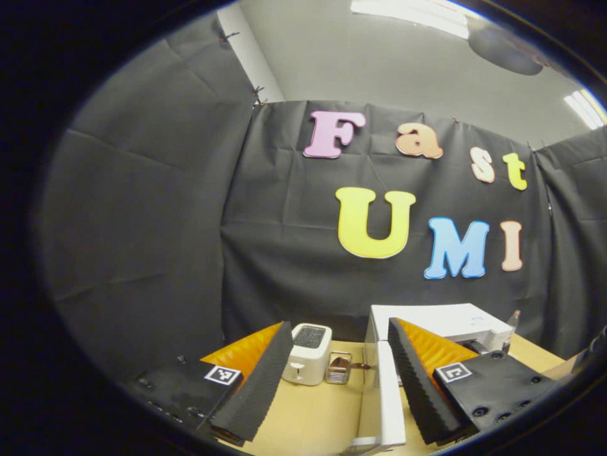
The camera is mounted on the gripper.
farther from camera: the toaster @ (308, 353) or point (174, 274)?
It would be point (174, 274).

how far between the toaster @ (308, 353) and point (480, 329)
Report lengths in millimetres.
That's roughly 505 millimetres.

Please determine whether point (315, 112) is closer to the camera than point (420, 271).
Nope.

How far back from the lens is point (480, 329)? Report lengths in millimetres.
About 333 millimetres from the camera.

What depth does the camera see point (250, 238) at? Report lengths in millimetres.
Close to 836 millimetres.

